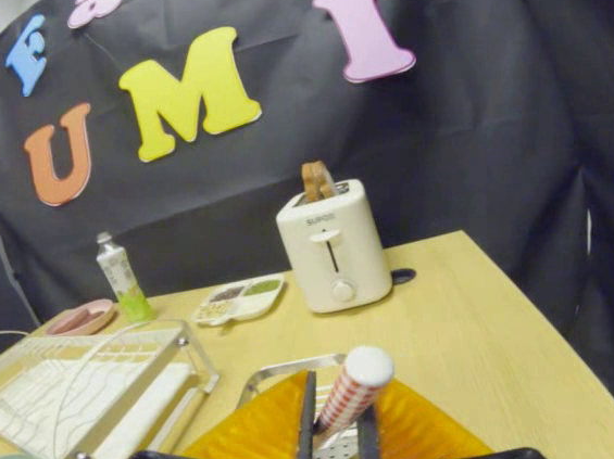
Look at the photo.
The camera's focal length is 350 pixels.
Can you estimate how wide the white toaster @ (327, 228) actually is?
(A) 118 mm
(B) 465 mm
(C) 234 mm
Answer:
A
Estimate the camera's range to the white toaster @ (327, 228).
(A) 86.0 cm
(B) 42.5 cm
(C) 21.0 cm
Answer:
B
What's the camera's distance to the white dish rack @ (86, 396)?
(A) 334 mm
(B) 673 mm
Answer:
A
